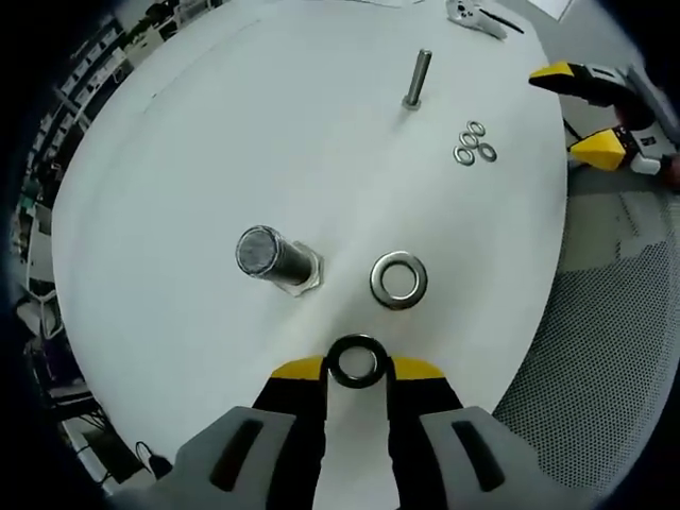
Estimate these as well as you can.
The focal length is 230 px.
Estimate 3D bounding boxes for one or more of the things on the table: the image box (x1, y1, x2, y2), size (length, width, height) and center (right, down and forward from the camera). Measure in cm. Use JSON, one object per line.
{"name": "thin metal bolt", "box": [236, 225, 312, 286], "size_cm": [2.0, 1.8, 6.7], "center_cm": [-2.5, 0.5, 10.8]}

